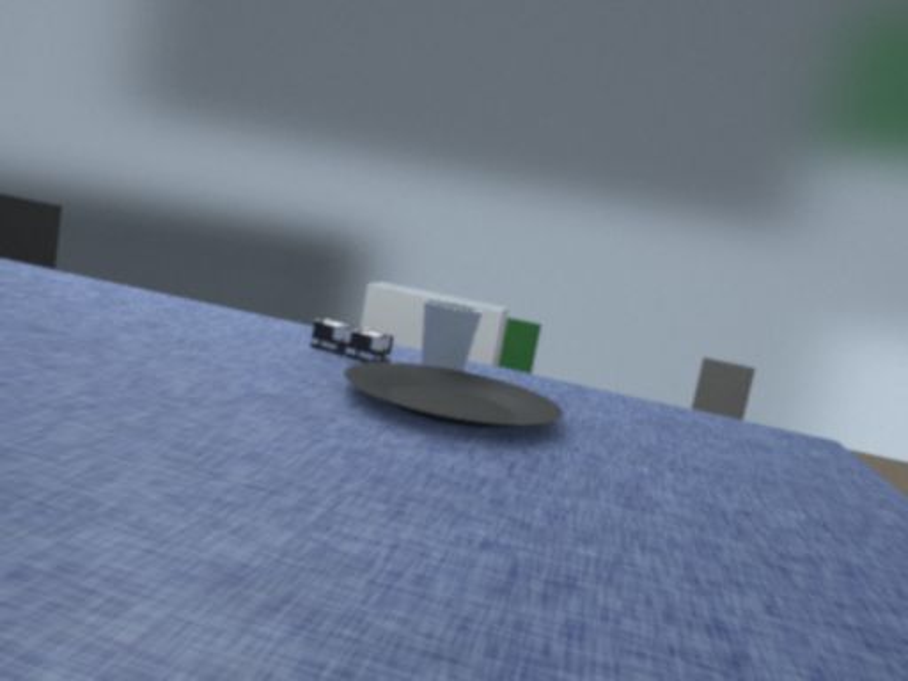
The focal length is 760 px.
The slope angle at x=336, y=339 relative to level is 90°.
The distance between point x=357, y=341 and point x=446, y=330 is 13 centimeters.
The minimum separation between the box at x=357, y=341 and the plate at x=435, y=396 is 6 centimeters.
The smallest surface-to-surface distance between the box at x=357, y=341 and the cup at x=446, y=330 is 4 centimeters.
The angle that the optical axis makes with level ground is 8°.
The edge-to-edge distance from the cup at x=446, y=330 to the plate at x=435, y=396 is 2 centimeters.
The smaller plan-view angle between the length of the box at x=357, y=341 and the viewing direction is 67°.
